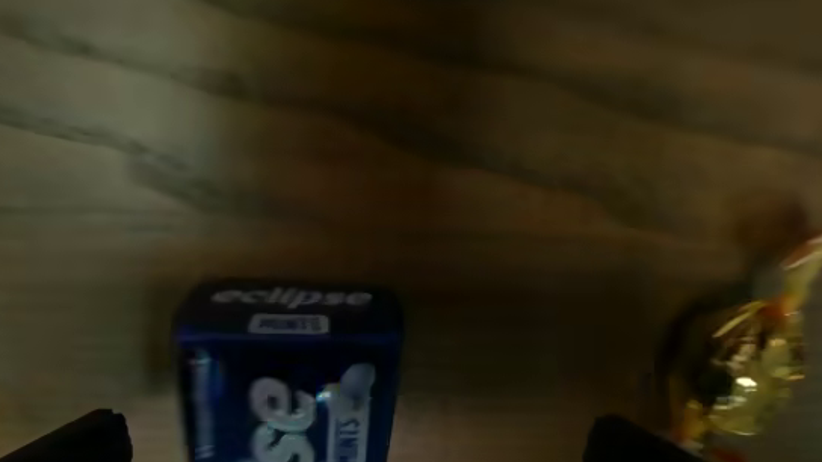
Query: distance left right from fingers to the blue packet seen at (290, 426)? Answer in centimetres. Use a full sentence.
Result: The side offset from the fingertips to the blue packet seen at (290, 426) works out to 1.3 centimetres left.
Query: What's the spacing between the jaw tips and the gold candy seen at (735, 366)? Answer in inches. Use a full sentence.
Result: From the fingertips, the distance to the gold candy seen at (735, 366) comes to 3.1 inches.
